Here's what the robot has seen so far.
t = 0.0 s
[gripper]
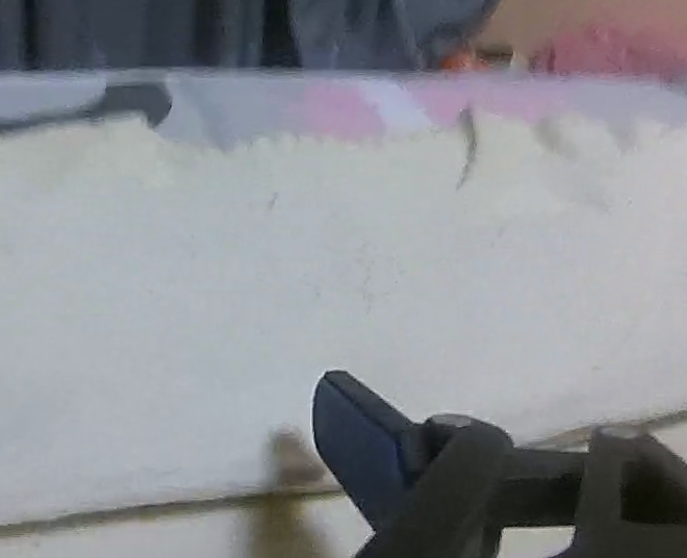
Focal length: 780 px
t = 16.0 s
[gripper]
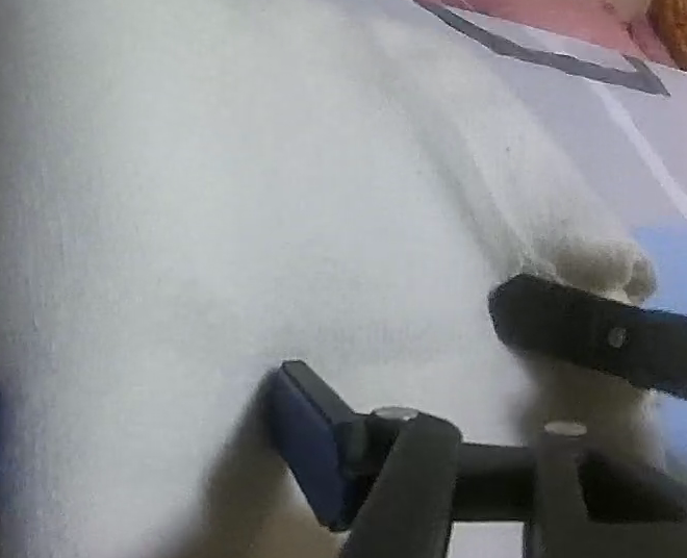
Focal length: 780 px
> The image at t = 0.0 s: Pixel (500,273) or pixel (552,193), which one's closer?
pixel (500,273)
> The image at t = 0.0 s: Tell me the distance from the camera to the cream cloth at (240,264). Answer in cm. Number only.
22.9
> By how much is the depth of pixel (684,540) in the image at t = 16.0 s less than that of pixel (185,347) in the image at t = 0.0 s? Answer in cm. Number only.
12.1
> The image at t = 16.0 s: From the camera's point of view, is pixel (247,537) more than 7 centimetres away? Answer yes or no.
yes
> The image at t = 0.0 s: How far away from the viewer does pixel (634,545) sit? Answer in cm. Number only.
7.6
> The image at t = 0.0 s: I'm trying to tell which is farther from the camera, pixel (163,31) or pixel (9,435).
pixel (163,31)
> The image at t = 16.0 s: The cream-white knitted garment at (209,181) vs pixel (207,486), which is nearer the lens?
pixel (207,486)
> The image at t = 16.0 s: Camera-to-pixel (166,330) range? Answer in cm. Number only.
13.9
